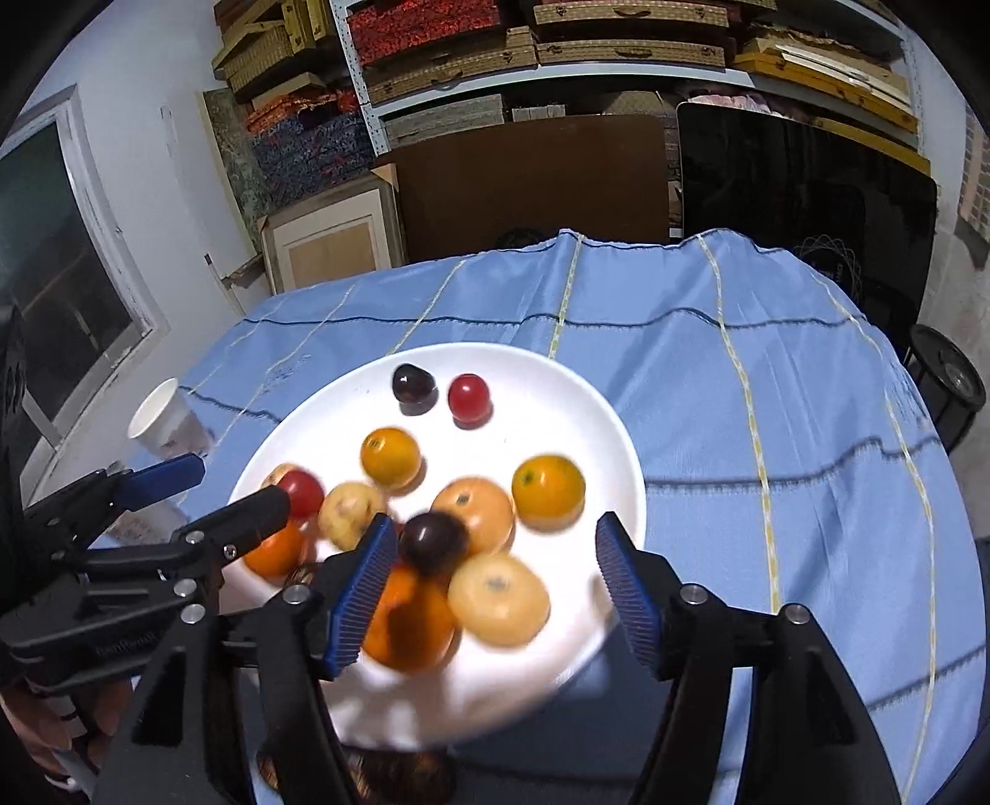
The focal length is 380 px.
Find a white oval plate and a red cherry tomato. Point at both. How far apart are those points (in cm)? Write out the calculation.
White oval plate: pixel (548, 409), depth ≈ 23.7 cm
Red cherry tomato: pixel (469, 398), depth ≈ 24.4 cm
Offset across the image ≈ 5.0 cm
Depth offset = 24.4 - 23.7 = 0.7 cm
Distance = √(offset across the image² + depth offset²) = √(5.0² + 0.7²) = 5.0 cm
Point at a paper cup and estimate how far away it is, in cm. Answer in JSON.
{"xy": [187, 434], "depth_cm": 26.9}
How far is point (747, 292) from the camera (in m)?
0.306
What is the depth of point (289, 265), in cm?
122.6
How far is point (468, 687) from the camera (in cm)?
14.1
